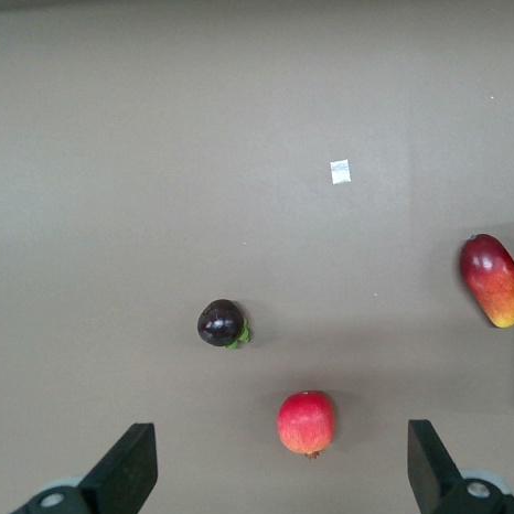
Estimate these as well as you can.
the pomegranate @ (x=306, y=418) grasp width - 2.8 inches
